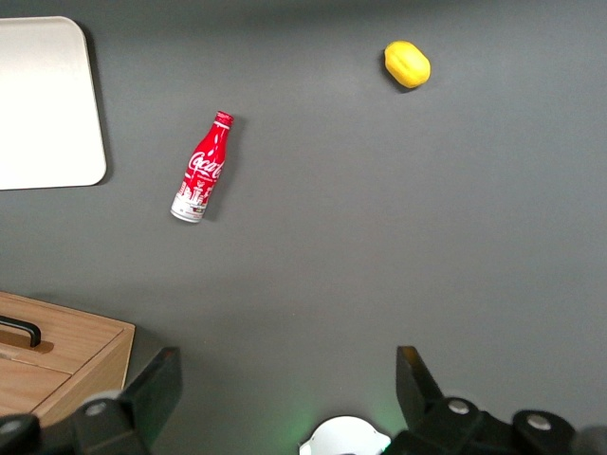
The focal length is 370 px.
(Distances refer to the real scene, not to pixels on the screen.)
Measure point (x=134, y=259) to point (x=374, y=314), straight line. Around 0.457 m.
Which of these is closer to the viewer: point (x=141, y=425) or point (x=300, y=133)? Closer: point (x=141, y=425)
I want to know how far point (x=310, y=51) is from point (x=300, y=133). 0.132 m or so.
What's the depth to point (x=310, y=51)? It's 0.597 m away.
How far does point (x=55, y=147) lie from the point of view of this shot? Roughly 0.619 m from the viewpoint.
